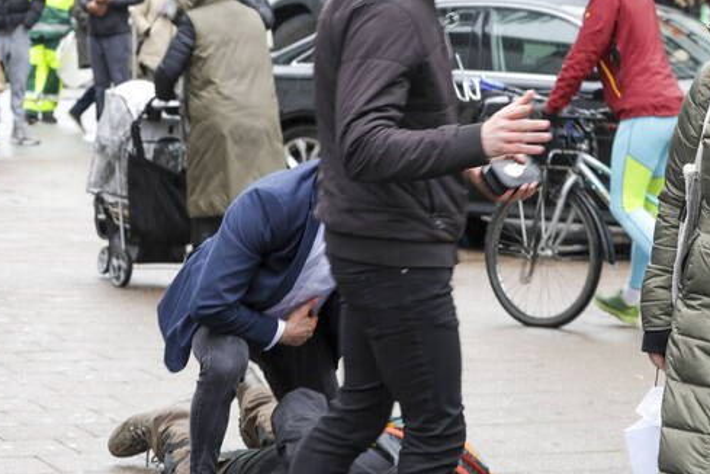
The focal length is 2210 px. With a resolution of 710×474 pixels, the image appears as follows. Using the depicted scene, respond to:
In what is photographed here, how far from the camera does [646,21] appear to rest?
10.3m

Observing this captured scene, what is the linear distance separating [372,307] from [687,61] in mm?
7926

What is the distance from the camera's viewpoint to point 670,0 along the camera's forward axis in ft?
56.2

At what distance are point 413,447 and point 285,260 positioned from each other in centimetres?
117

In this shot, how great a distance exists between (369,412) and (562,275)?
18.3ft

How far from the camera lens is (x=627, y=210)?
10311 mm

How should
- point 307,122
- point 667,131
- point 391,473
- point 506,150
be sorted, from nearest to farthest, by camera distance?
1. point 506,150
2. point 391,473
3. point 667,131
4. point 307,122

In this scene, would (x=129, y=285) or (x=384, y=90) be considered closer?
(x=384, y=90)

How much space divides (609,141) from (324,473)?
23.4ft

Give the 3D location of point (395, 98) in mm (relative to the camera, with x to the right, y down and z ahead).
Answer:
(87, -295, 4718)

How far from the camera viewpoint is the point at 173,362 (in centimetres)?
615

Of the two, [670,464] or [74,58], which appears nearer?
[670,464]

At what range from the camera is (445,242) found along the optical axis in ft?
15.9

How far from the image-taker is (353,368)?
5.03 metres

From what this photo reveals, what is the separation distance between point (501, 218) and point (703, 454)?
19.6 feet

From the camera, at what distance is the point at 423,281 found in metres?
4.81

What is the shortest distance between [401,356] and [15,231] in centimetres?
946

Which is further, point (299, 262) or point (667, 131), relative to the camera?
point (667, 131)

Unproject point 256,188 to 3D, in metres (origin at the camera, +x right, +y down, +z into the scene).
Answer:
(-0.27, -0.13, 5.95)

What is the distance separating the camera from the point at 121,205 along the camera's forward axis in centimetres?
1147

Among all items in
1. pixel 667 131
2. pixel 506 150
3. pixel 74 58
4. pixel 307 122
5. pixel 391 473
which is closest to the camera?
pixel 506 150

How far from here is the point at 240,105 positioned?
11.0 meters

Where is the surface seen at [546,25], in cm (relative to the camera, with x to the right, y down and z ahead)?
(112, -124, 1296)
